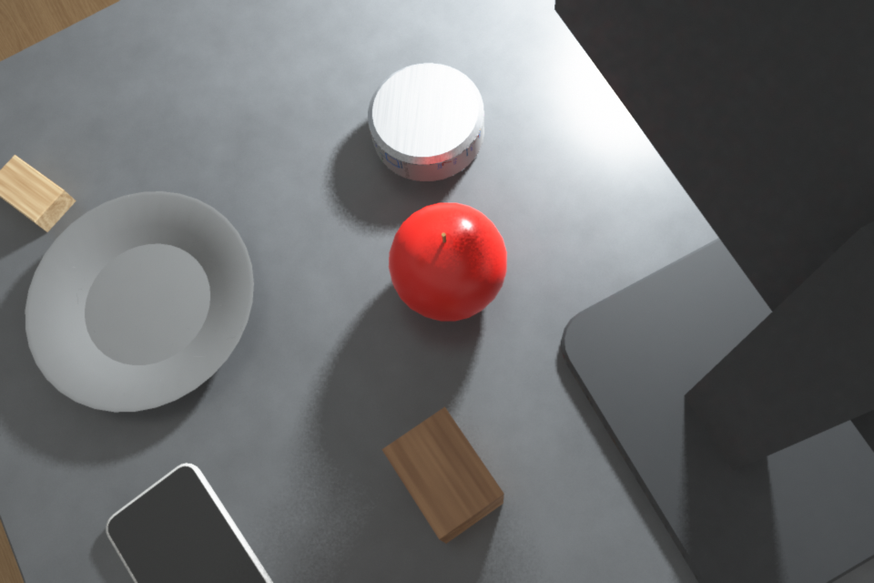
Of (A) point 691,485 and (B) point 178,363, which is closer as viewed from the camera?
(A) point 691,485

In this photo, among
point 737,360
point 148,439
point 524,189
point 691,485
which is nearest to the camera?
point 737,360

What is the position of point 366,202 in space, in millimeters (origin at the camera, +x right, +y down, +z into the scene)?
(-53, -66, 599)

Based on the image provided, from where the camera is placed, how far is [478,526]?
20.33 inches

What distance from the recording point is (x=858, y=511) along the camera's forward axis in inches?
19.45

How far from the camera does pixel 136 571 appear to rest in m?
0.514

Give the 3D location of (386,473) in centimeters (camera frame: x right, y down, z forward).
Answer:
(-3.4, 12.0, 53.2)

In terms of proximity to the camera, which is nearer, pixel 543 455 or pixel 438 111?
pixel 543 455

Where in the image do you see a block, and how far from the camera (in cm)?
(444, 475), 46.2 cm

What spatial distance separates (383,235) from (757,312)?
0.266 m

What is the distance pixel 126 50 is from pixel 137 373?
0.278 m

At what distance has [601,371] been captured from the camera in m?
0.534

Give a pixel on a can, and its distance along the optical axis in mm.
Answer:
[426,122], 578 mm

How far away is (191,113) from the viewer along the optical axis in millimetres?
636

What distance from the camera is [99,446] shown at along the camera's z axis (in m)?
0.551

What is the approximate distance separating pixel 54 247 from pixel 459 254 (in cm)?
30.4

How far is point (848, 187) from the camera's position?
31.0cm

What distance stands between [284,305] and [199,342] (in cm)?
6.4

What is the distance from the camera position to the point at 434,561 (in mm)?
511
